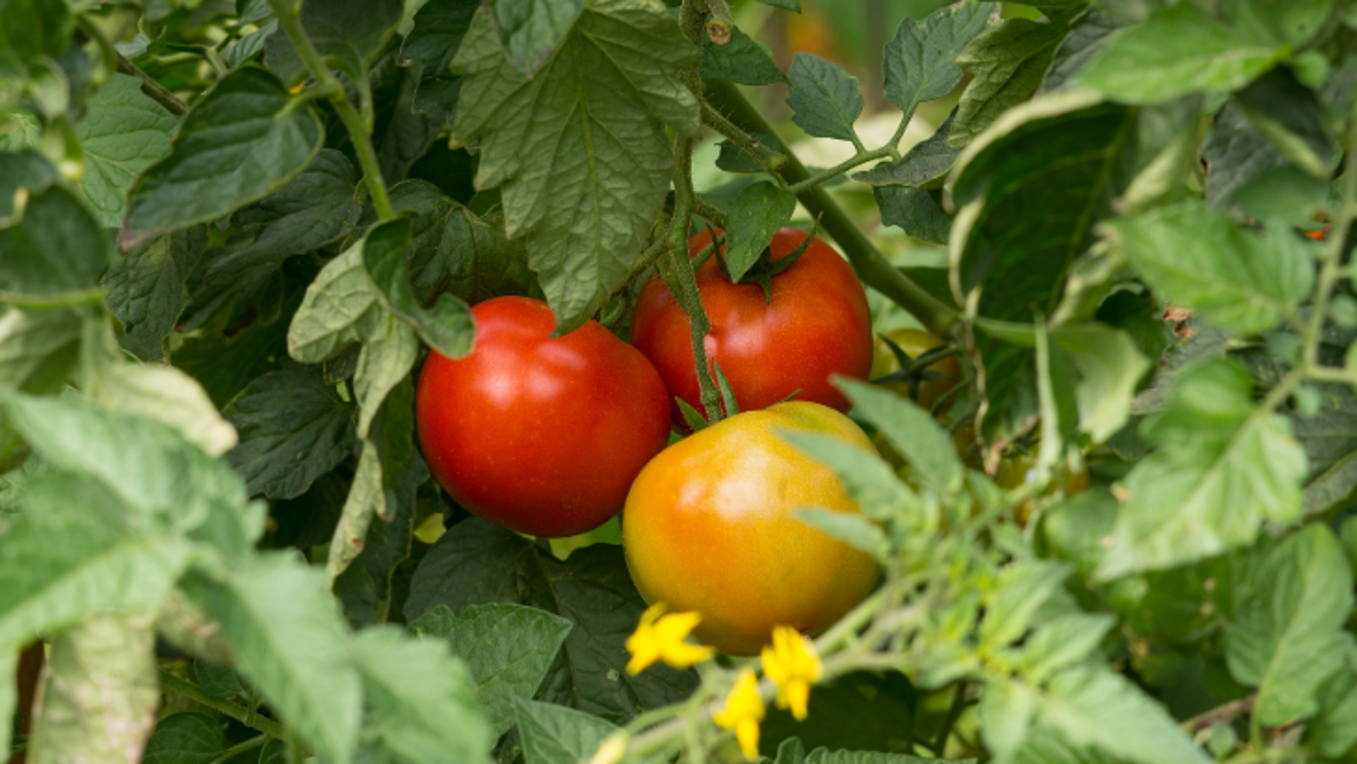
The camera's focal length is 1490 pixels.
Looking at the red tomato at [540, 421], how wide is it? 76 mm
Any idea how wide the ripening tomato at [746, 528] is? 72 mm
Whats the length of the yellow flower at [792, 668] 20 mm
